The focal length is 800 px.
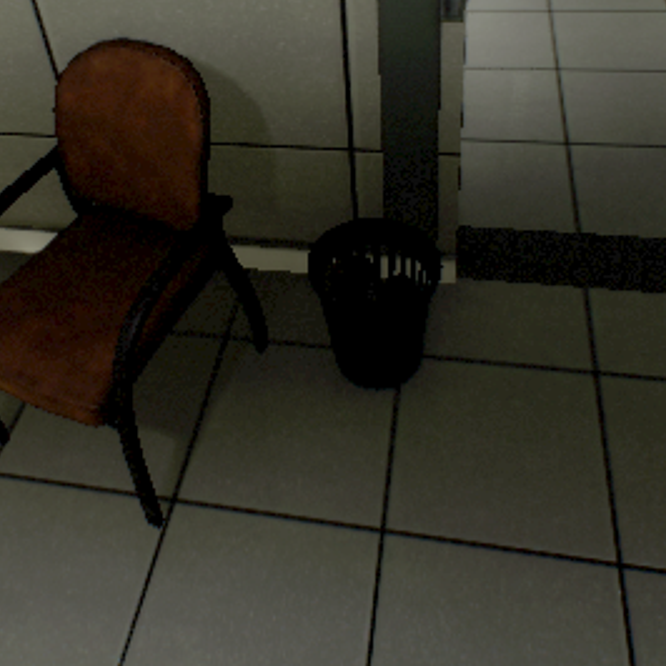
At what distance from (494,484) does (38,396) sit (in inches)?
41.7

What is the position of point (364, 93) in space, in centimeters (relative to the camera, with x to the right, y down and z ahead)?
(8, -62, 199)

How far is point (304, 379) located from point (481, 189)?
0.96 meters

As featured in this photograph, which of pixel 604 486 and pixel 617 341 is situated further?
pixel 617 341

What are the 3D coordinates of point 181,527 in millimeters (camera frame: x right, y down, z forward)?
(-362, 426, 1999)

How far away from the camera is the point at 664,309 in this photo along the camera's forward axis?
2.34 m

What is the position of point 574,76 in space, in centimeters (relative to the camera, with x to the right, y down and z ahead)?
(96, -103, 311)

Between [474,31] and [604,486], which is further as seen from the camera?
[474,31]

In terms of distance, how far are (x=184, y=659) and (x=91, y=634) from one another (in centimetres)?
21

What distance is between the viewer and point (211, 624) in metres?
1.86

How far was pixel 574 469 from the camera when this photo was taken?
205 centimetres

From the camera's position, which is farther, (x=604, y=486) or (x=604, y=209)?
(x=604, y=209)

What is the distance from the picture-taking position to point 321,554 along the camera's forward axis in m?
1.95

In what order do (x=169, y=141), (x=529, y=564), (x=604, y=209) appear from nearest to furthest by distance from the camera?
1. (x=169, y=141)
2. (x=529, y=564)
3. (x=604, y=209)

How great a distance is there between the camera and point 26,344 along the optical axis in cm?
177

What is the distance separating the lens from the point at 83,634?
1.86m

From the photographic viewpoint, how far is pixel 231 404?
7.25 ft

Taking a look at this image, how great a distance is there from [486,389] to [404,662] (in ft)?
2.27

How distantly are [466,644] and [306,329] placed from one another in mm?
893

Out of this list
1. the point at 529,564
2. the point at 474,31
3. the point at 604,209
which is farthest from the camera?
the point at 474,31

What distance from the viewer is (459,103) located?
1.97 metres

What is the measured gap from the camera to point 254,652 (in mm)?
1824

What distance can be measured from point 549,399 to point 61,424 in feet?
4.18
